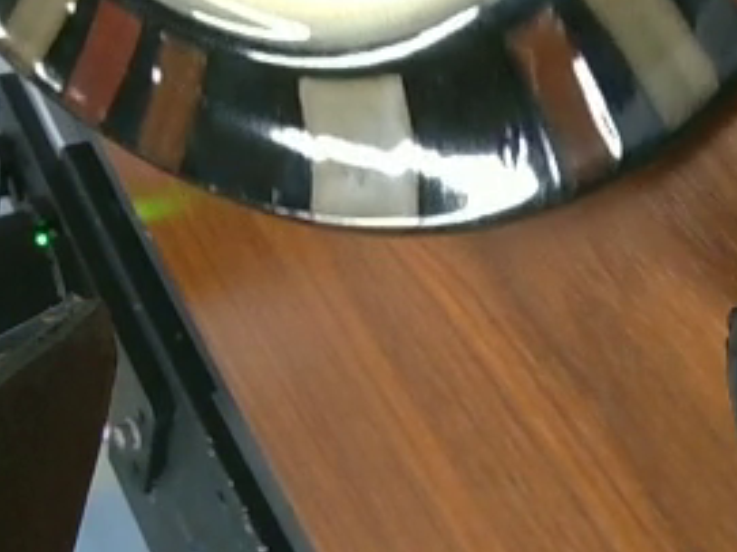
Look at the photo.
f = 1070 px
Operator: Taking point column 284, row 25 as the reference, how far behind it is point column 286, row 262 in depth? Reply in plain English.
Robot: Estimated 95 mm.
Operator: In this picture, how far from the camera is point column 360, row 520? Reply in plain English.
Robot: That's 299 mm.
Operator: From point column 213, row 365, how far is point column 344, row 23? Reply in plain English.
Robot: ~204 mm
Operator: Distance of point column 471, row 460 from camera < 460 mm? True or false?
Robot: true
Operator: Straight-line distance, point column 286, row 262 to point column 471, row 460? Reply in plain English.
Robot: I get 85 mm.
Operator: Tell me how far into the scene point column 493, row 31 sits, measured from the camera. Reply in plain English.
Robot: It's 167 mm away.
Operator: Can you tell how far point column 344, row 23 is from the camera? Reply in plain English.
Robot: About 191 mm.
